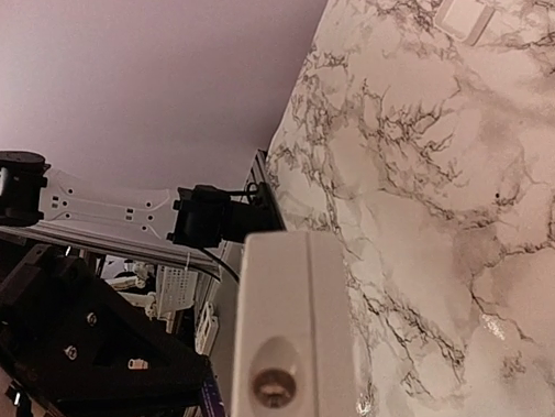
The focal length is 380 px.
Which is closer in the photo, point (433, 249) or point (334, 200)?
point (433, 249)

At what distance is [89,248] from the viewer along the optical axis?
0.78 meters

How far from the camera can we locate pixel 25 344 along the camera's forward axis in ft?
0.47

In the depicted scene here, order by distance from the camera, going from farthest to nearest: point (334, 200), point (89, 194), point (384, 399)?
point (89, 194)
point (334, 200)
point (384, 399)

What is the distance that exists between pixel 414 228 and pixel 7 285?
0.27 metres

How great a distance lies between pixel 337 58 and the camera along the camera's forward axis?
0.48 m

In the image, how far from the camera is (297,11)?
60.7 centimetres

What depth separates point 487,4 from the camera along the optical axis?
0.738ft

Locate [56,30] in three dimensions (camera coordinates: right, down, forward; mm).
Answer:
(-394, -322, 549)

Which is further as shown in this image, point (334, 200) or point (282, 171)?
point (282, 171)

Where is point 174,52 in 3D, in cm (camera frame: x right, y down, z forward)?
(-18.2, -27.6, 61.6)

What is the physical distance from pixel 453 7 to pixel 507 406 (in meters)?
0.29

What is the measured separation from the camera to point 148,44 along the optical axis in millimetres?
600

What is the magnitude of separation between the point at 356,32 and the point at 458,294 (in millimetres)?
353

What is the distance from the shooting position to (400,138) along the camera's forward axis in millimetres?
312

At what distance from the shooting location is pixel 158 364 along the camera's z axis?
0.16 meters

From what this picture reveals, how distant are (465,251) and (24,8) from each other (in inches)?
29.63

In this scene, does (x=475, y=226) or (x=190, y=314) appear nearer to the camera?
(x=475, y=226)

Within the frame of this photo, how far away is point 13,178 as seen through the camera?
1.319 feet

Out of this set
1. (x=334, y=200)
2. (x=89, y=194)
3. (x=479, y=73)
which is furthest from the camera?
(x=89, y=194)

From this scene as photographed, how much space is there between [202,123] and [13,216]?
388 millimetres

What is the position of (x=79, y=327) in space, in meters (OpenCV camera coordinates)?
(-0.096, 0.057, 0.160)

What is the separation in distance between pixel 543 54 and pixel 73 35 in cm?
68.5
